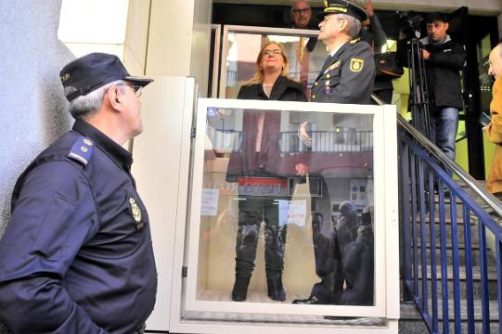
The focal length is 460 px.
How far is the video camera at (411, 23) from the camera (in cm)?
470.3
